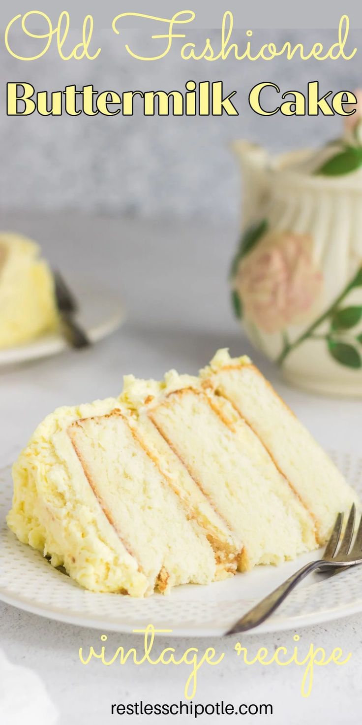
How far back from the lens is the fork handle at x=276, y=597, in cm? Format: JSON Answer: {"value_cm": 41.8}
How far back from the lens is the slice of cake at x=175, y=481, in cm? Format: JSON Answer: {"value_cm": 47.3}
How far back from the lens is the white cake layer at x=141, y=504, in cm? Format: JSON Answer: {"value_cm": 45.8}
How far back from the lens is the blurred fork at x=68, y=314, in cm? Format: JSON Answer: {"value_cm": 71.4}
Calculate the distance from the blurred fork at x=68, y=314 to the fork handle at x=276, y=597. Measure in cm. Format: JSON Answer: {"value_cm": 32.4}
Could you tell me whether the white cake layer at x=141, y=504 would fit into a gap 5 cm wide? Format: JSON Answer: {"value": true}
